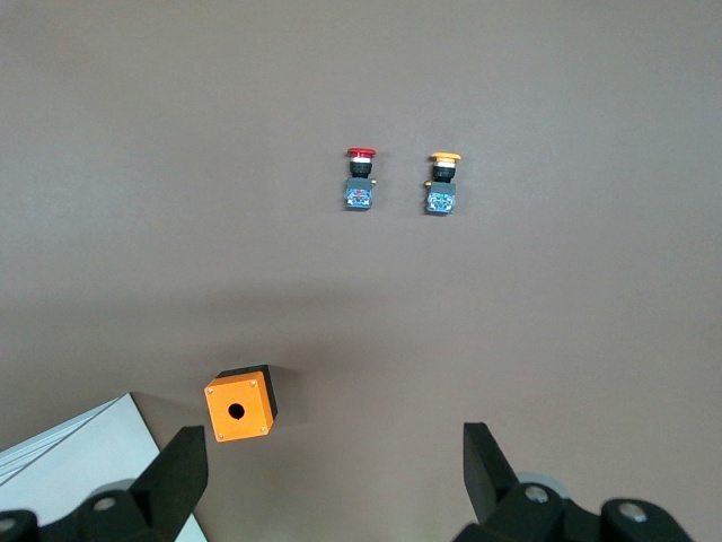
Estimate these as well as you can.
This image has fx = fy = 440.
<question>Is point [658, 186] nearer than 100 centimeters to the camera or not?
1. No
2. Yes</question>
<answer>2</answer>
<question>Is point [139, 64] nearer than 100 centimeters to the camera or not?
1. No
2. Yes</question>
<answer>2</answer>
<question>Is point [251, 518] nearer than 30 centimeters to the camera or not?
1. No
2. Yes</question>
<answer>1</answer>
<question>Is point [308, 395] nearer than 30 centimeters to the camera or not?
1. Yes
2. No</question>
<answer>2</answer>
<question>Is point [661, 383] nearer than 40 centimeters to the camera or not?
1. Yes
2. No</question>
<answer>2</answer>
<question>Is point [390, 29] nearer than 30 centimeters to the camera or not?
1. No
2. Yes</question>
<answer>1</answer>
